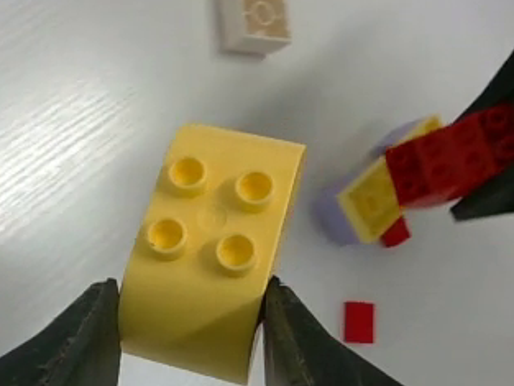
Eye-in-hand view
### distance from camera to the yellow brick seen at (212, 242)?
That's 0.140 m.

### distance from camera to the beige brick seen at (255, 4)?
That's 0.345 m.

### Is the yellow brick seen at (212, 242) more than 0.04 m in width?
No

